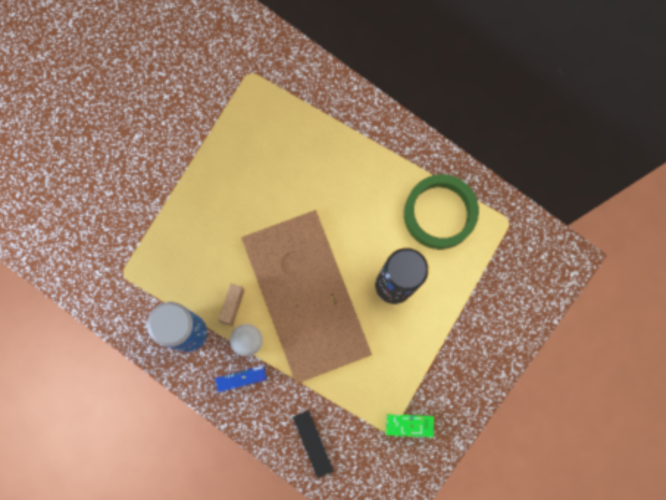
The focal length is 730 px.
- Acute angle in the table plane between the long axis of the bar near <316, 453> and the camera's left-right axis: 67 degrees
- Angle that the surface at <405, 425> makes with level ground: 0 degrees
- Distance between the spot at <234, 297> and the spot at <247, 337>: 5.5 centimeters
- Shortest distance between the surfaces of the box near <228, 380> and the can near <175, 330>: 4.5 centimeters
